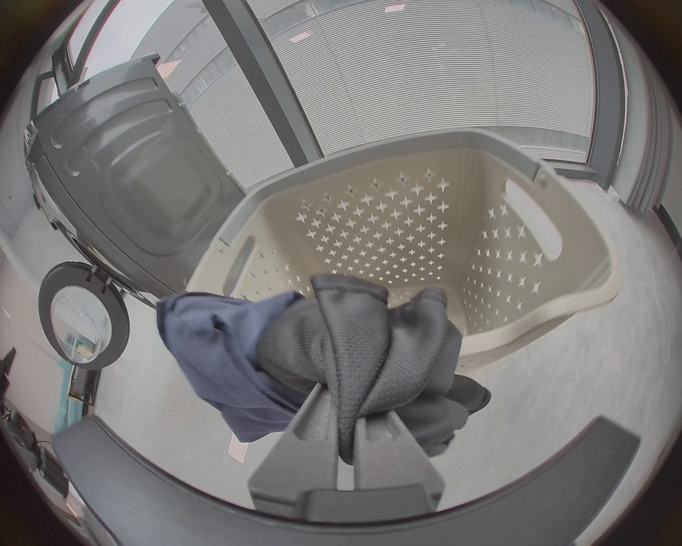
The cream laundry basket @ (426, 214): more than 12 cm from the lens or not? yes
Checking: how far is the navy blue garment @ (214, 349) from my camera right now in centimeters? 10 cm
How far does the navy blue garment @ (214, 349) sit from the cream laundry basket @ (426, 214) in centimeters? 33 cm
